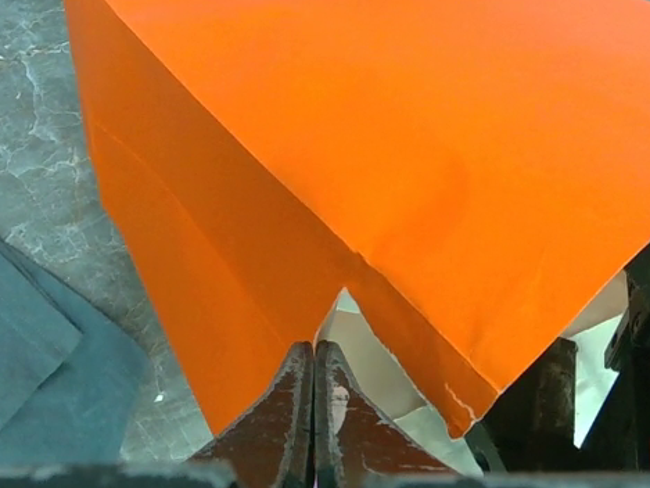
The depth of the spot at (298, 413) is 9.8 centimetres.
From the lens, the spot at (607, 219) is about 11.4 centimetres away.
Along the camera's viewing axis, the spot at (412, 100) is 15.4 centimetres out.
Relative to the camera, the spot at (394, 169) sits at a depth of 14.1 centimetres.
